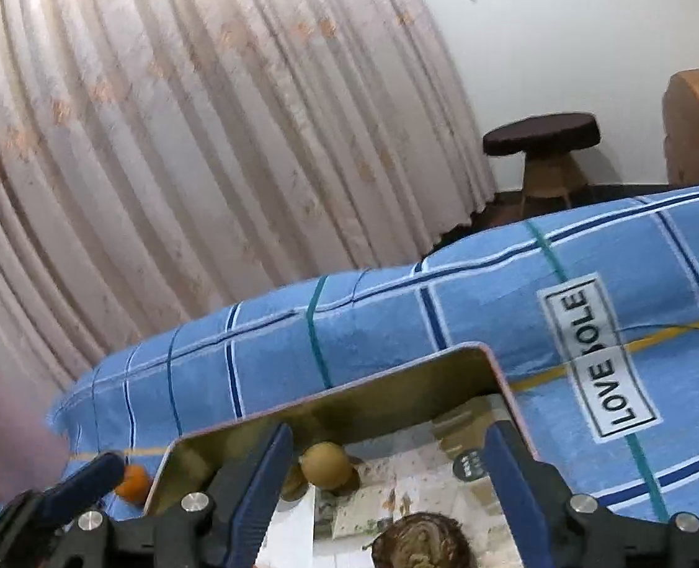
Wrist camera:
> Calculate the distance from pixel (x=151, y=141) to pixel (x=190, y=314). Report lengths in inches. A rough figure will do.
About 22 inches.
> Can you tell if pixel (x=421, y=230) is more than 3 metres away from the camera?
No
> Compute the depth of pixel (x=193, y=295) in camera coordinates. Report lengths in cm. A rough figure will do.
Estimated at 112 centimetres.
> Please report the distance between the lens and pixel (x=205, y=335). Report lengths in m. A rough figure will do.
It's roughly 0.30 metres from the lens.
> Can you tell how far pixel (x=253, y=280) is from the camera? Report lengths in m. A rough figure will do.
Roughly 1.25 metres.
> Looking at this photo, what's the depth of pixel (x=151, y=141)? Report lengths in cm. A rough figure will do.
Looks like 103 centimetres.
